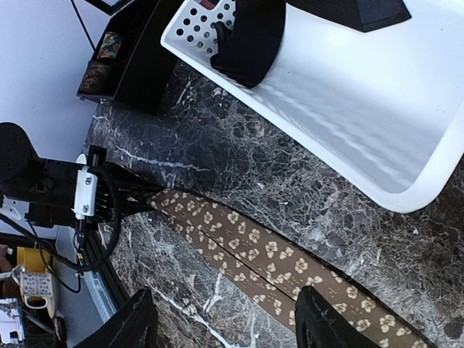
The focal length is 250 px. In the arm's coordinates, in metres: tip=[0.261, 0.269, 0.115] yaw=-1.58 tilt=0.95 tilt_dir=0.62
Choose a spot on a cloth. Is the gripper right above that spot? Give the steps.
Cloth: at (271, 270)
Where the gripper would land: (315, 269)
Gap right in the picture: about -0.039 m
Gap up in the picture: about 0.000 m
Picture right, in the arm's axes = (cos(yaw), sin(yaw)) = (cos(-1.58), sin(-1.58)) = (-0.009, -1.000)
Picture up, in the arm's axes = (-sin(yaw), cos(yaw)) = (1.000, -0.009)
Move = gap right * picture right + gap up * picture up = -0.039 * (-0.009, -1.000) + 0.000 * (1.000, -0.009) = (0.000, 0.039) m
Target = tip + move = (0.261, 0.269) + (0.000, 0.039) = (0.261, 0.308) m
Length of the move = sqrt(0.000^2 + 0.039^2) = 0.039 m
Lined up (within 0.02 m)? 0.039 >= 0.02, so no
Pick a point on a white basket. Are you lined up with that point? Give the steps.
White basket: at (371, 101)
Where the gripper would land: (315, 269)
Gap right in the picture: about 0.062 m
Gap up in the picture: about 0.124 m
Picture right, in the arm's axes = (cos(yaw), sin(yaw)) = (cos(-1.58), sin(-1.58)) = (-0.009, -1.000)
Picture up, in the arm's axes = (-sin(yaw), cos(yaw)) = (1.000, -0.009)
Move = gap right * picture right + gap up * picture up = 0.062 * (-0.009, -1.000) + 0.124 * (1.000, -0.009) = (0.123, -0.063) m
Target = tip + move = (0.261, 0.269) + (0.123, -0.063) = (0.384, 0.206) m
Length of the move = sqrt(0.123^2 + (-0.063)^2) = 0.138 m
Lined up (within 0.02 m)? 0.138 >= 0.02, so no
